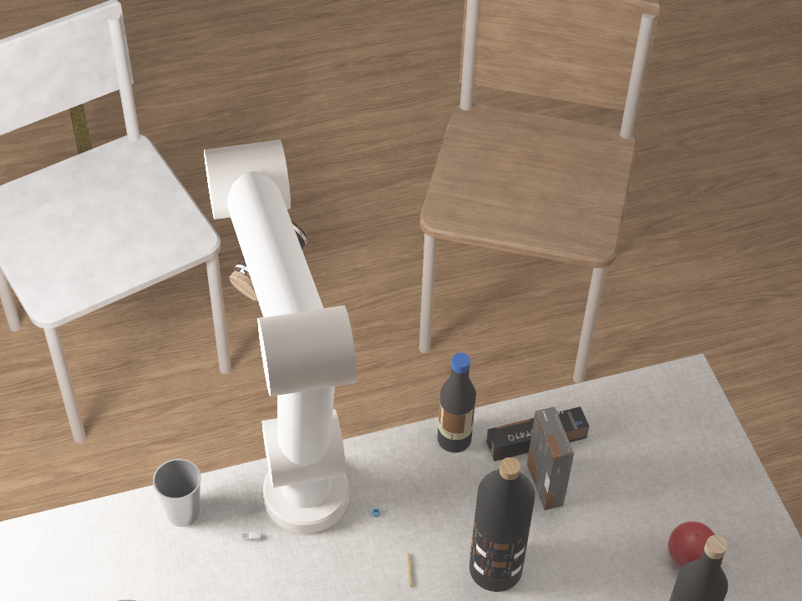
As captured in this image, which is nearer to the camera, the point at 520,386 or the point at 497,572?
the point at 497,572

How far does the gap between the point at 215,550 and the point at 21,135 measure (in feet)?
6.449

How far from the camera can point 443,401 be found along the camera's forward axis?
2503mm

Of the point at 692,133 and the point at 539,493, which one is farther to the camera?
the point at 692,133

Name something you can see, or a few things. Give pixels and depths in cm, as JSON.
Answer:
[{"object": "box", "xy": [550, 458], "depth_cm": 242.8}]

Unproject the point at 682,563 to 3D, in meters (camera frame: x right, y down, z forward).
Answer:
(0.458, 0.428, 2.427)

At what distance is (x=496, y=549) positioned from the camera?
2.327 meters

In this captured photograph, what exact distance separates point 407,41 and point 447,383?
206.6cm

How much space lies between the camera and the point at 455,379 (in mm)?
2458

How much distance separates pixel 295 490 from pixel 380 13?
90.38 inches

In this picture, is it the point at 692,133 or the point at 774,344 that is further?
the point at 692,133

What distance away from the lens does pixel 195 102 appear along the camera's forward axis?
4.173m

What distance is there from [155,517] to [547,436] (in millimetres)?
670

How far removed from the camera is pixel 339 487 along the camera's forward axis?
2510 millimetres

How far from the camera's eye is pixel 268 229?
2.174 m

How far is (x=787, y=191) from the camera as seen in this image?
4.003 metres

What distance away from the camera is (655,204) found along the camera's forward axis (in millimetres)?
3963

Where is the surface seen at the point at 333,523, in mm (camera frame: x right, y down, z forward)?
(-112, 374, 2500)
